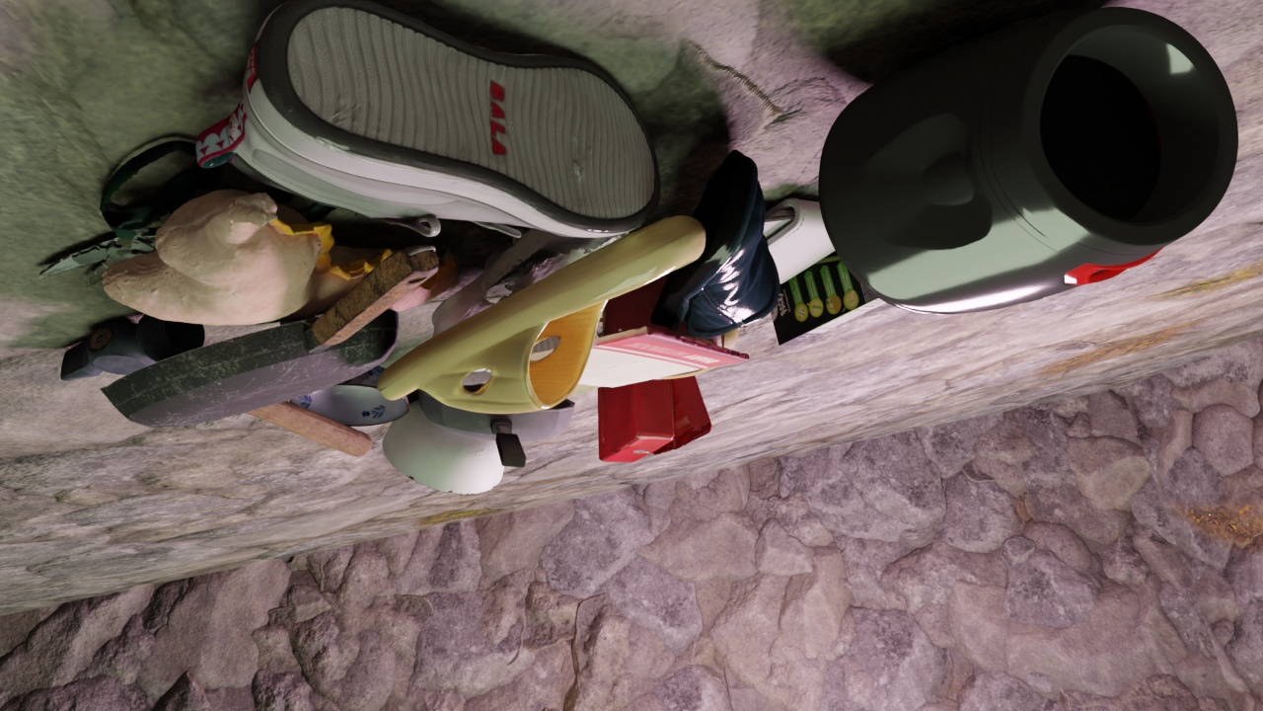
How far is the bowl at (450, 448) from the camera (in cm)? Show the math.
Opposite edges: (388, 428), (499, 482)
Physical size across the view ≈ 15.2 cm
Size in pixels = √((499 - 388)² + (482 - 428)²) = 123 px
Focal length ≈ 910 px
Distance = focal length × physical size / size in pixels = 910 × 15.2 / 123 = 112.5 cm
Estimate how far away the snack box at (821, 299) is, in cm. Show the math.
Opposite edges: (777, 342), (875, 295)
Physical size across the view ≈ 10.5 cm
Size in pixels = √((875 - 777)² + (342 - 295)²) = 109 px
Distance = focal length × physical size / size in pixels = 910 × 10.5 / 109 = 87.7 cm
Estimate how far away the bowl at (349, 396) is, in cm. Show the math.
Opposite edges: (291, 402), (382, 366)
Physical size across the view ≈ 9.9 cm
Size in pixels = √((382 - 291)² + (402 - 366)²) = 98 px
Distance = focal length × physical size / size in pixels = 910 × 9.9 / 98 = 91.9 cm
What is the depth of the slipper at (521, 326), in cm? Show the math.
Opposite edges: (384, 397), (705, 229)
Physical size across the view ≈ 24.3 cm
Size in pixels = √((705 - 384)² + (397 - 229)²) = 362 px
Distance = focal length × physical size / size in pixels = 910 × 24.3 / 362 = 61.1 cm
